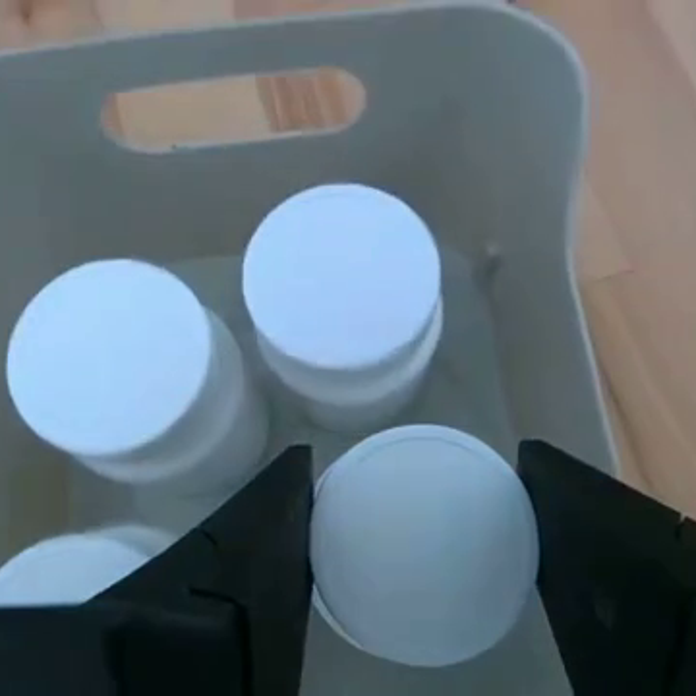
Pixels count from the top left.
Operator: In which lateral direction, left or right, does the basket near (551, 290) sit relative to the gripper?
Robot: right
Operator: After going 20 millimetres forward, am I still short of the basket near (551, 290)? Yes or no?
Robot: yes
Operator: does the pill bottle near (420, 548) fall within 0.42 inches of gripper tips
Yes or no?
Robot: no
